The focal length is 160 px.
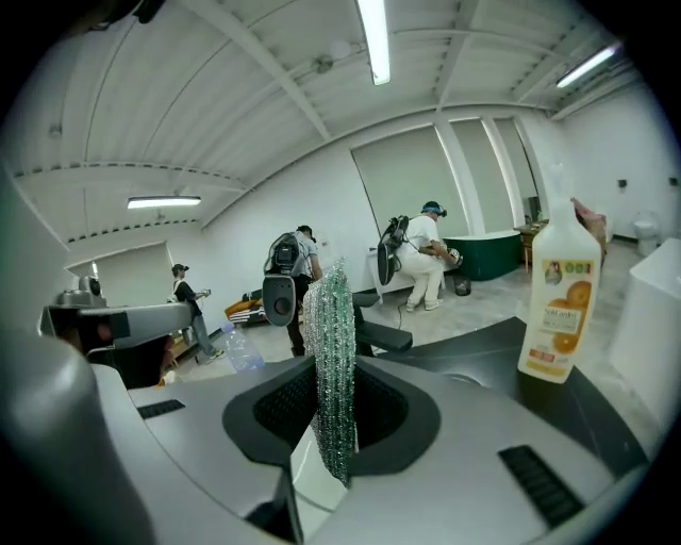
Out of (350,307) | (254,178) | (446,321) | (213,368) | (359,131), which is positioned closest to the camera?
(350,307)

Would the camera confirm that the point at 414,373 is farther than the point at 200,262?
No

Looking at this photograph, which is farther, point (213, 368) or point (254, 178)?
point (254, 178)

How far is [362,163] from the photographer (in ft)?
7.853

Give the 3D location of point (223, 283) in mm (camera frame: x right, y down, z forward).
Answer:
(-2897, 201, 3604)

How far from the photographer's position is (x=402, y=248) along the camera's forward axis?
1704 millimetres

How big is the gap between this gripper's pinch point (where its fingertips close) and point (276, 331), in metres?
2.734

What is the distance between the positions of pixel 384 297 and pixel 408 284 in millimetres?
443

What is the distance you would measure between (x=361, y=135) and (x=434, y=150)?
126.6cm

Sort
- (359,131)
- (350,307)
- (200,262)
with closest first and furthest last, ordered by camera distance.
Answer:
1. (350,307)
2. (359,131)
3. (200,262)

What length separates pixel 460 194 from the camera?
2.112m

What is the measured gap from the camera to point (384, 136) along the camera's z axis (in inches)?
83.82

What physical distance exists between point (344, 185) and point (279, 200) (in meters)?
1.255

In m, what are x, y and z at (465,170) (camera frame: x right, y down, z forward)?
(2.072, -1.699, 1.901)

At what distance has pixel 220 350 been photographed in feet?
7.325

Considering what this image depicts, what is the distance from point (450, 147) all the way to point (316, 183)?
2.365 meters

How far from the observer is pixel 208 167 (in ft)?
5.844

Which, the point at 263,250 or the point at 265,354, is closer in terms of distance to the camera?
the point at 265,354

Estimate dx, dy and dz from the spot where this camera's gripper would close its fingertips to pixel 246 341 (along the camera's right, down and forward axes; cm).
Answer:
(-21.4, 10.6, 23.7)

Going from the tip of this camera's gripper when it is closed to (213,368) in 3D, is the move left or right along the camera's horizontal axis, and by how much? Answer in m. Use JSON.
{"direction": "left", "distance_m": 1.759}

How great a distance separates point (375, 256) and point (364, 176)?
4.751ft

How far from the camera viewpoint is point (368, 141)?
2202mm

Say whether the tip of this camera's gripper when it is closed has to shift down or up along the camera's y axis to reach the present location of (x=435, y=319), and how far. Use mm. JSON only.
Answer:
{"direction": "down", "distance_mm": 413}

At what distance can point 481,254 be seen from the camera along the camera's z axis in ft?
5.458

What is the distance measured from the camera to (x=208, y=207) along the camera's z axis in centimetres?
292.1

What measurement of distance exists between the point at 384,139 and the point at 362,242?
1.850 metres

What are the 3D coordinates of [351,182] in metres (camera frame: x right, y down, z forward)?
(0.240, -1.559, 2.449)
